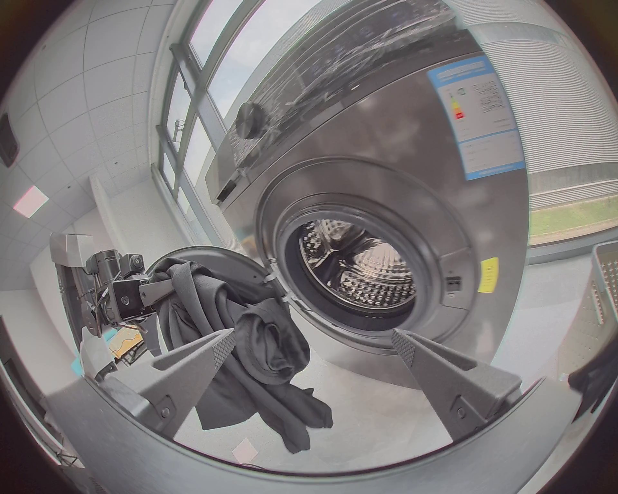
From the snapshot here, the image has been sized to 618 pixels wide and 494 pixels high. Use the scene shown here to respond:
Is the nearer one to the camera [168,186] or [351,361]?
[351,361]

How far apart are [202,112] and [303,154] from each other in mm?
1601

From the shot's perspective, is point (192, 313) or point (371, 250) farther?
point (371, 250)

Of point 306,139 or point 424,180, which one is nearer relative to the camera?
point 424,180

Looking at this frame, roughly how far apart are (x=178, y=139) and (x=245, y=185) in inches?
97.52

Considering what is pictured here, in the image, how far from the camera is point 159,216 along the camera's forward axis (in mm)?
2789

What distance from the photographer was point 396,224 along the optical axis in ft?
0.649

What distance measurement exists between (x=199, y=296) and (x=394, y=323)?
348 mm

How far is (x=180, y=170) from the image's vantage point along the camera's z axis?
2039 mm

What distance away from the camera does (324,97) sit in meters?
0.144

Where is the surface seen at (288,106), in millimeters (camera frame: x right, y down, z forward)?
(-25, -175, 169)

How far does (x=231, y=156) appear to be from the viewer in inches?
11.13

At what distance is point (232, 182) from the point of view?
0.325 metres

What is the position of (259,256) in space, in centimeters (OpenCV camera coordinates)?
(-13.1, 2.6, 43.7)

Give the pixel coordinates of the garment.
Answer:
(258, 347)

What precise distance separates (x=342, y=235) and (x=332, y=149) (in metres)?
0.452

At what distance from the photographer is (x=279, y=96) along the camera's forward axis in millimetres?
171

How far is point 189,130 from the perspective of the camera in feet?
4.769
